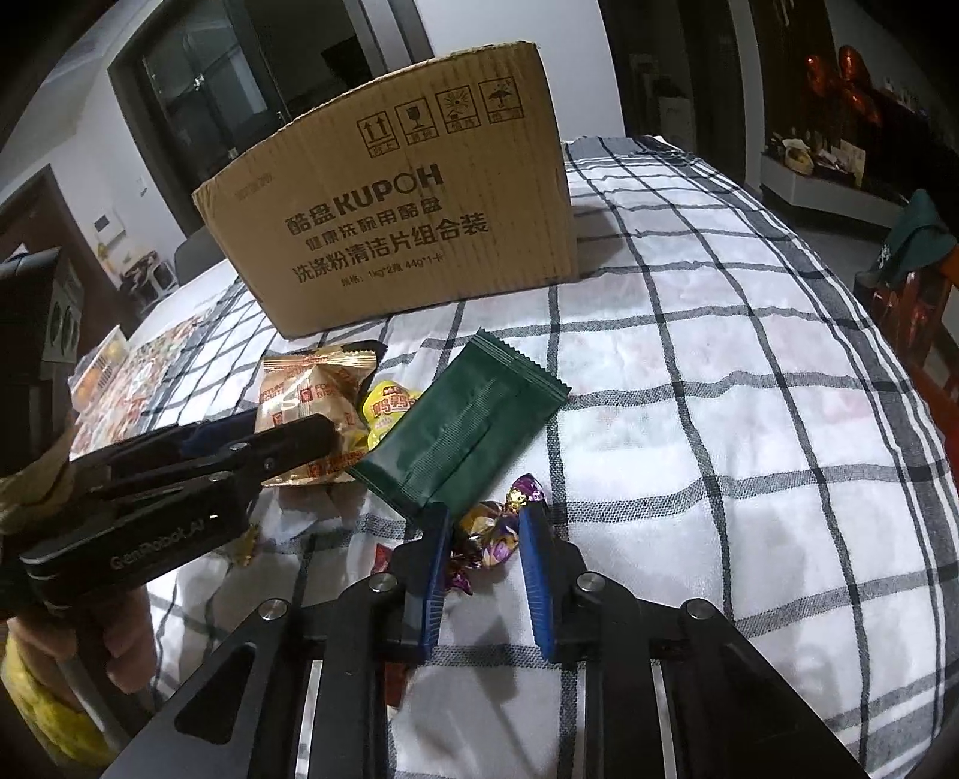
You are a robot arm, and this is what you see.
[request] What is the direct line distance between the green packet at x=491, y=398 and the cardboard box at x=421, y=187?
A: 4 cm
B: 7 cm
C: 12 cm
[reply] C: 12 cm
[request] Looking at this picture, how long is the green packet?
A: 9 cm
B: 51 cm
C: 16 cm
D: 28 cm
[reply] A: 9 cm
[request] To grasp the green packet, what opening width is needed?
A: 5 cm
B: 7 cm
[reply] A: 5 cm
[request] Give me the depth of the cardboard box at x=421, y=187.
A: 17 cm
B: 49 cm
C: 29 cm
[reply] A: 17 cm
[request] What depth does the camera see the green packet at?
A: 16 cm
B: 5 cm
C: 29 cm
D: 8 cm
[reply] A: 16 cm
